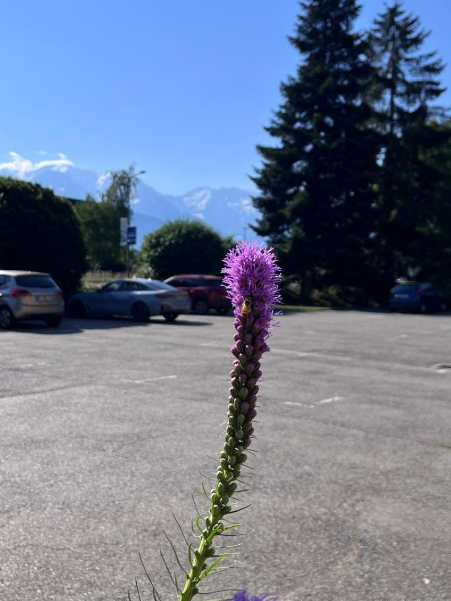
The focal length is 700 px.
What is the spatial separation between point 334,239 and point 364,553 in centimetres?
3670

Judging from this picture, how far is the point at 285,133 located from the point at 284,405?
3394cm

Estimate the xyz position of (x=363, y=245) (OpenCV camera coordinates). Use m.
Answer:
(8.14, -3.26, 41.70)

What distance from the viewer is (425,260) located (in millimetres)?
41651

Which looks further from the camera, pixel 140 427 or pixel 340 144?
pixel 340 144

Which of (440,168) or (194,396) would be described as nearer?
(194,396)

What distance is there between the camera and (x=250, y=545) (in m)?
4.23

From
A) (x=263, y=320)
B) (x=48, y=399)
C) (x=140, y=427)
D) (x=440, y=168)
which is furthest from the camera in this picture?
(x=440, y=168)

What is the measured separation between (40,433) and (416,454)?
3552mm

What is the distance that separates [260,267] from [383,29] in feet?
159

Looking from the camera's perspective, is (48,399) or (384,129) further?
(384,129)

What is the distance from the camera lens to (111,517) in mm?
4578

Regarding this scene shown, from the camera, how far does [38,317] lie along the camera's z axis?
19.2 m

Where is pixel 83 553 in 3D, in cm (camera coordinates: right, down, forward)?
(-80, 143, 399)

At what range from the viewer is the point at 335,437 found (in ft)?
23.5

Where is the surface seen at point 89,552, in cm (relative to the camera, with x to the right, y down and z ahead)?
(-77, 143, 402)

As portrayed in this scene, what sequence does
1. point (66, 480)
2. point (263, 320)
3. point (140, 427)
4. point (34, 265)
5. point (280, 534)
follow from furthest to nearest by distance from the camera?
point (34, 265) → point (140, 427) → point (66, 480) → point (280, 534) → point (263, 320)

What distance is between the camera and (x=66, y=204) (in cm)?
2726

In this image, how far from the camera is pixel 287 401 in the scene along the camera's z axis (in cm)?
914

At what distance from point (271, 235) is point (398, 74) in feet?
46.2

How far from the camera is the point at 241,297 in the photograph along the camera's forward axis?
4.14 ft

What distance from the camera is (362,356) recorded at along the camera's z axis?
14.9 meters

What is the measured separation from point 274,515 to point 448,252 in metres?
39.1
